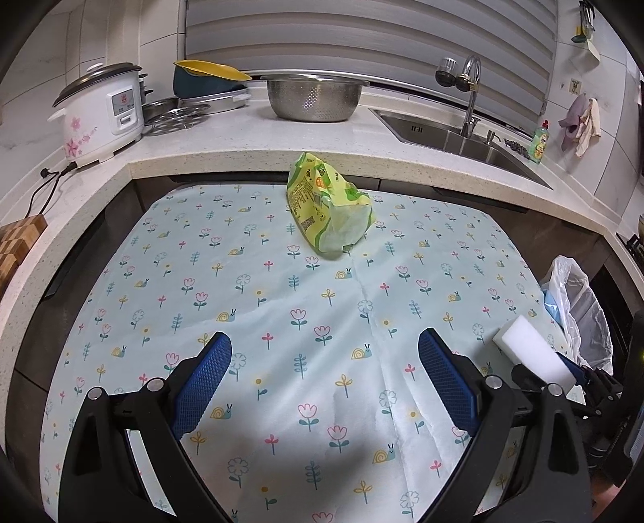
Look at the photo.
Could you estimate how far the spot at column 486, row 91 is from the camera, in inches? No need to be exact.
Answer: ~28 inches
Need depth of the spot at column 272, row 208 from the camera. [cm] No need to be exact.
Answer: ~37 centimetres
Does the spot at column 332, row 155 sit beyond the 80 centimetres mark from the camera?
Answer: No
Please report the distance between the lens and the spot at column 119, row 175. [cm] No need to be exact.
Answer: ~33 centimetres
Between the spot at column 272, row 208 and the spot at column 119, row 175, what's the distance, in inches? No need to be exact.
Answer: ~13 inches
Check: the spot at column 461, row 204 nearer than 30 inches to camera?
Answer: Yes
